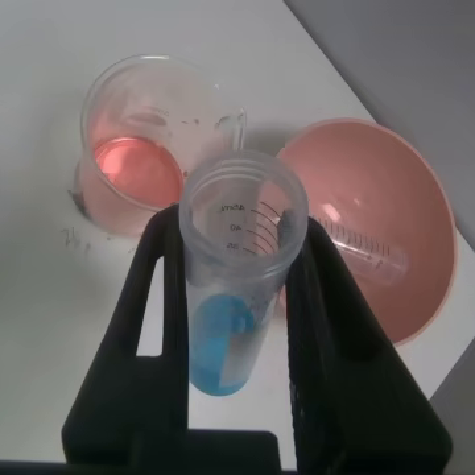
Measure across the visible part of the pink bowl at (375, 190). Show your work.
Physical span ≈ 14.3 cm
Edges: (327, 121), (441, 303)
Span in the image = √((441 - 327)² + (303 - 121)²) = 215 px
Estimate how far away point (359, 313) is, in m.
0.09
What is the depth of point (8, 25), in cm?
29.4
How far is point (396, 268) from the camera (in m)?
0.32
